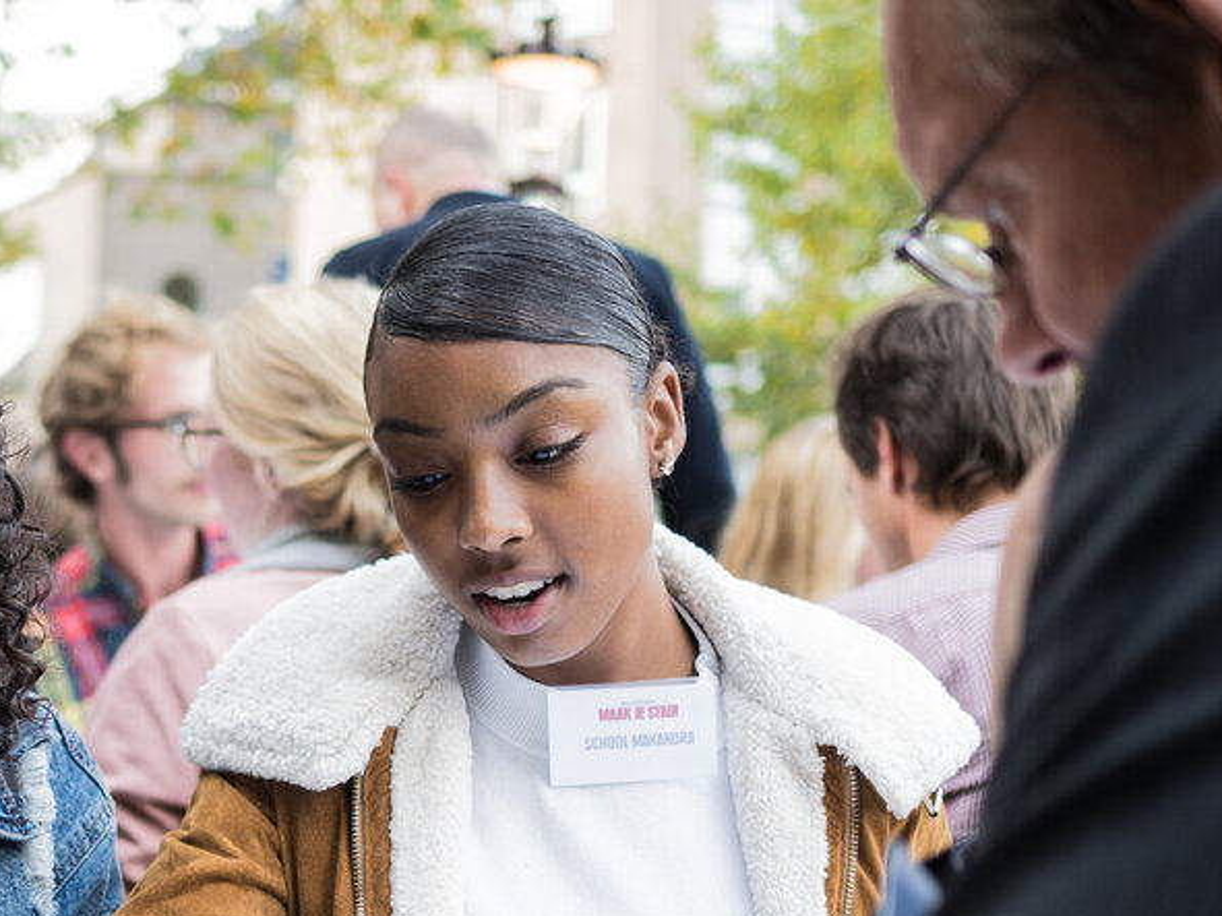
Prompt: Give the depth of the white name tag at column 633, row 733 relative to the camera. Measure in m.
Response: 1.59 metres

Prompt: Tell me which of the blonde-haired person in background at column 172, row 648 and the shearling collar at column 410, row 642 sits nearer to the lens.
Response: the shearling collar

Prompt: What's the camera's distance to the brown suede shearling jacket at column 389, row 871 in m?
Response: 1.56 metres

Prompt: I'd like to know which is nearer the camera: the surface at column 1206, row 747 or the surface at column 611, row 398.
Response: the surface at column 1206, row 747

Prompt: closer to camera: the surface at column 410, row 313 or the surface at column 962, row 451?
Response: the surface at column 410, row 313

